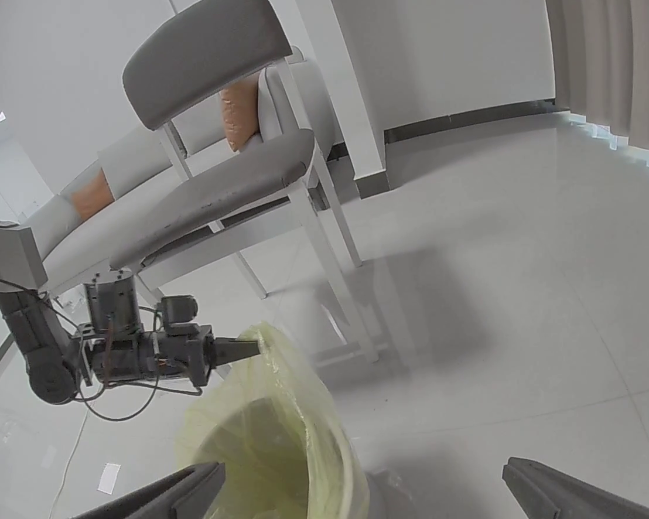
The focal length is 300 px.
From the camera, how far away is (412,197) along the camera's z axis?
118.4 cm

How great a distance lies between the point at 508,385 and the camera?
458 millimetres

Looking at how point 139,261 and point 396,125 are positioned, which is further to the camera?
point 396,125

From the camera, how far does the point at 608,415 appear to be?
1.069ft

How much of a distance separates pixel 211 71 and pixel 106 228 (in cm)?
142.2

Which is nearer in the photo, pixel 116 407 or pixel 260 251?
pixel 116 407

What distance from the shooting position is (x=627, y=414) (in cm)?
30.9

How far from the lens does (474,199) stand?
39.93 inches

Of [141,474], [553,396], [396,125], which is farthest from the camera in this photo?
[396,125]

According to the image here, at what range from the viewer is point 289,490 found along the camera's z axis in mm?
342

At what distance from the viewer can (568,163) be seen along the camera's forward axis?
100.5cm

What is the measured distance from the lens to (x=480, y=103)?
1599 mm

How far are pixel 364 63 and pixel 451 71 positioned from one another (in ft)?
1.610

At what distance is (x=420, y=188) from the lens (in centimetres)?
121.5

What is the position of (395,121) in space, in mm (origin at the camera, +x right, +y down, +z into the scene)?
(410, -843, 1763)

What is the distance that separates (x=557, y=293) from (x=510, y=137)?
3.860 ft

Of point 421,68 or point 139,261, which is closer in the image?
point 139,261

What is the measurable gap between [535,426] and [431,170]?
3.891 ft

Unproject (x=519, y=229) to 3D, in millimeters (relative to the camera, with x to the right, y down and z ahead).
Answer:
(568, -105, 794)

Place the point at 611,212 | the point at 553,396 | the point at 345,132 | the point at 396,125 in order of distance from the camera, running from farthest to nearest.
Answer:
the point at 396,125 → the point at 345,132 → the point at 611,212 → the point at 553,396

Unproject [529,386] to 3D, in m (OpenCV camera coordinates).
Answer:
(0.367, 0.218, 0.437)

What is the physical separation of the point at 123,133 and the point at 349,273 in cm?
209.0

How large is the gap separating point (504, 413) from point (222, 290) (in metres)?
1.039
